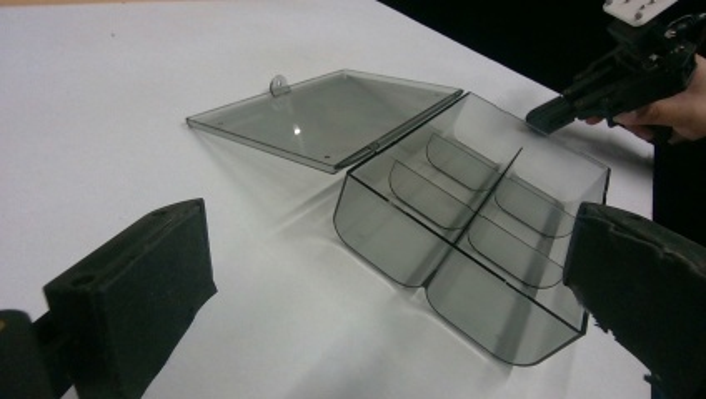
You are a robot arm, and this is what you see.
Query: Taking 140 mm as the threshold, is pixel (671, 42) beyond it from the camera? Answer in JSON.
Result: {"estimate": true}
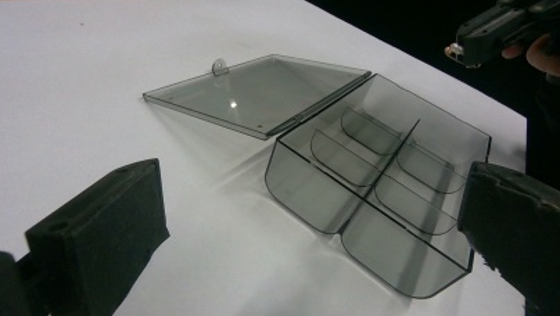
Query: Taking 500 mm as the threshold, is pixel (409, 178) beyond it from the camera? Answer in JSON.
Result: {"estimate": false}
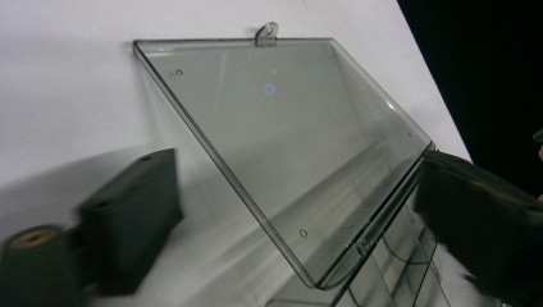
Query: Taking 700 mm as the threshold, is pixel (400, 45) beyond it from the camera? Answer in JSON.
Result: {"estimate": false}
